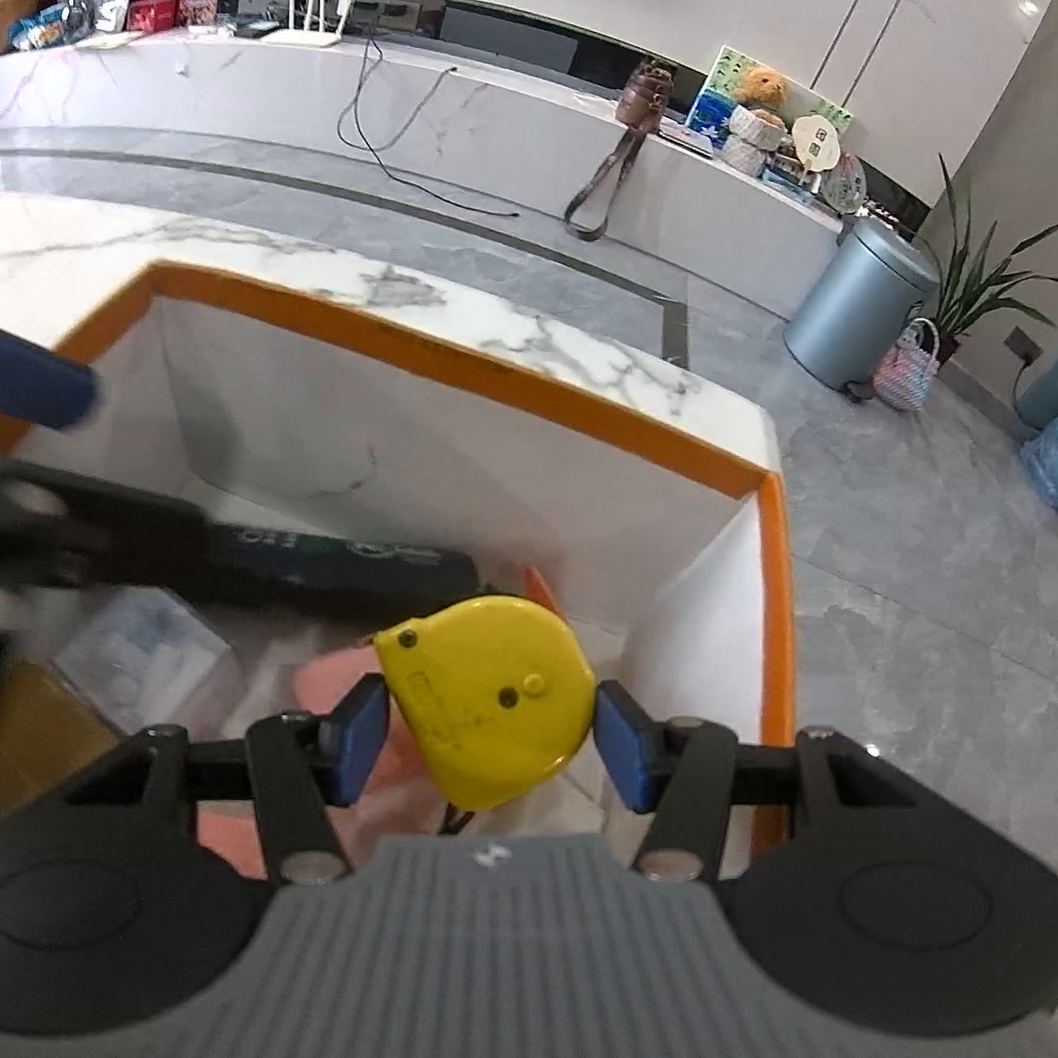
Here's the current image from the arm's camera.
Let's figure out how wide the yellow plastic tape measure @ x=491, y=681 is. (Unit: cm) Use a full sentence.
Measured across, the yellow plastic tape measure @ x=491, y=681 comes to 4 centimetres.
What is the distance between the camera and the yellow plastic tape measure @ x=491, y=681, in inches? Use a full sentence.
The yellow plastic tape measure @ x=491, y=681 has a depth from the camera of 6 inches.
